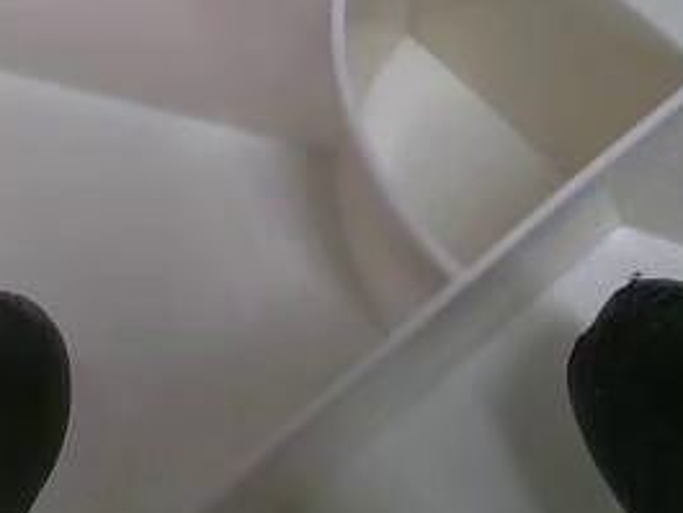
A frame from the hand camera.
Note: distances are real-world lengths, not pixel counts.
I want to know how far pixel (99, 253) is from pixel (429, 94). 5.0 centimeters
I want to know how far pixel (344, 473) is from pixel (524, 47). 5.8 centimeters
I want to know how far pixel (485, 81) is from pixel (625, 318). 5.5 centimeters
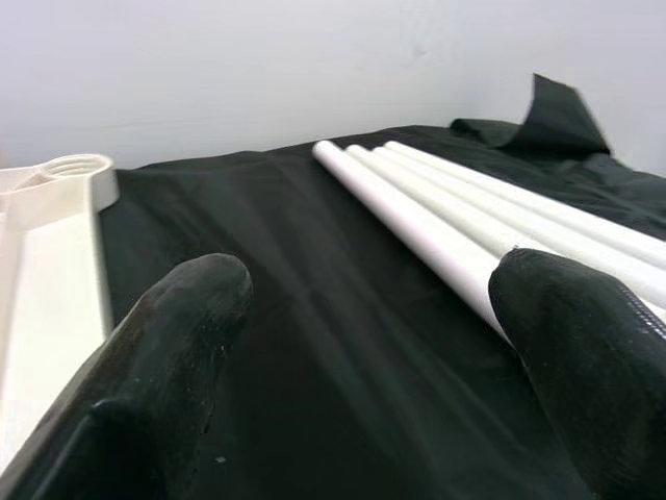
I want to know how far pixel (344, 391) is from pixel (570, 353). 14.6 centimeters
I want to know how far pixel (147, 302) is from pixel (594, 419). 7.5 centimeters
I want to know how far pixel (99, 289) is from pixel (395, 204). 22.7 centimeters
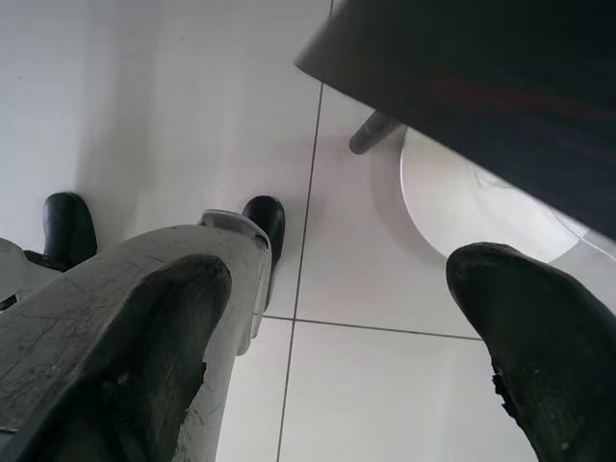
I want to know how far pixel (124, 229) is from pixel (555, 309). 61.9 centimeters
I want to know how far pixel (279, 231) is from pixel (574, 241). 41.1 centimeters
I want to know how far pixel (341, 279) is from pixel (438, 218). 17.3 centimeters
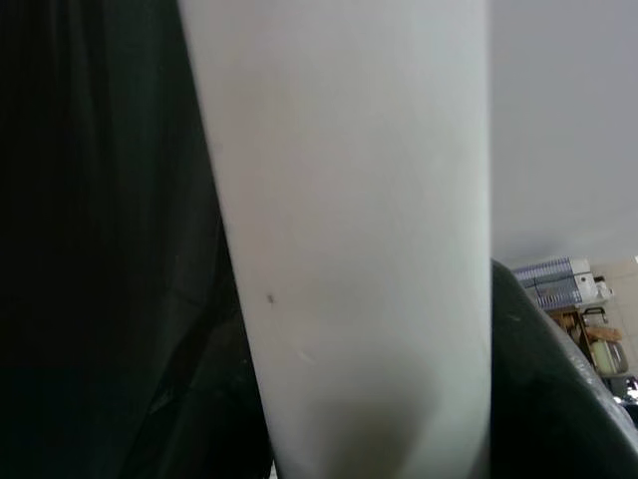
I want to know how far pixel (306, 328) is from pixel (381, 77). 3.4 centimeters
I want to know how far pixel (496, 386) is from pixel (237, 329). 4.0 centimeters
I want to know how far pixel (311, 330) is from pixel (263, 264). 1.1 centimeters
